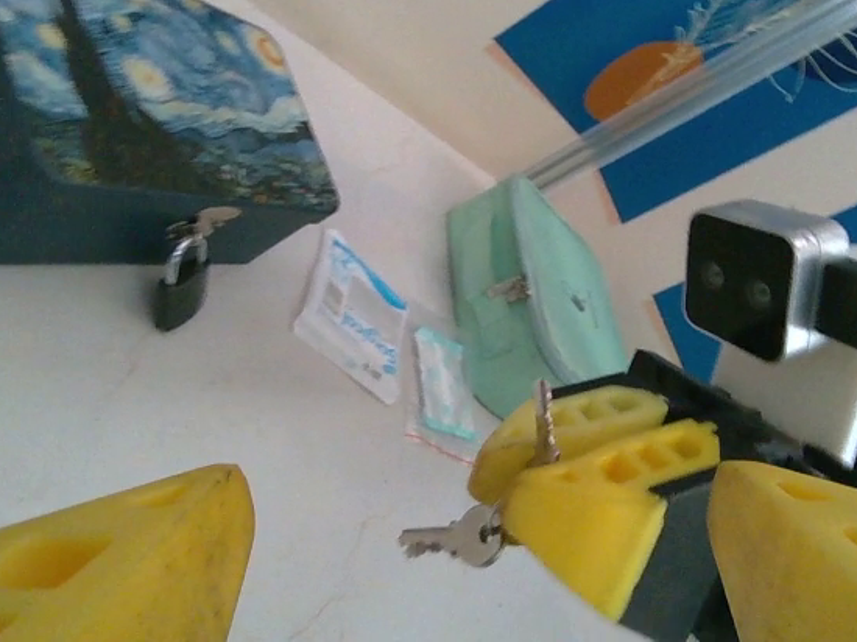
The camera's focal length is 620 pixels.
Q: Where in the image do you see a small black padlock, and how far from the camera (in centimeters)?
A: (181, 284), 29.9cm
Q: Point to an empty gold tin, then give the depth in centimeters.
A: can't see any empty gold tin
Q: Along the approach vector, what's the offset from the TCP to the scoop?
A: no scoop visible
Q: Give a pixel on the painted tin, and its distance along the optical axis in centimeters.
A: (126, 81), 26.0cm
